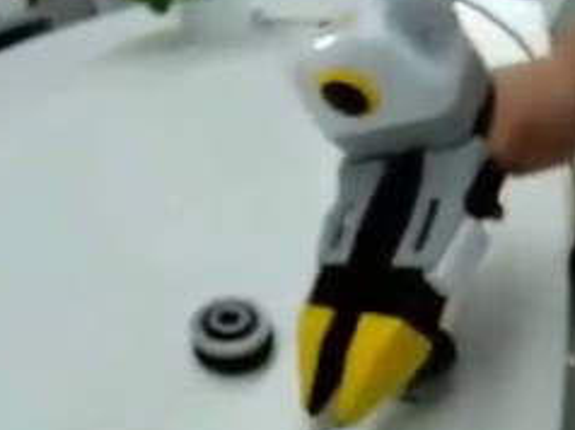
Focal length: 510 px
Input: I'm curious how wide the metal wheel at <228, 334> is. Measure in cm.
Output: Roughly 4.2 cm
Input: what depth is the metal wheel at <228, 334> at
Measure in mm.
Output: Roughly 253 mm
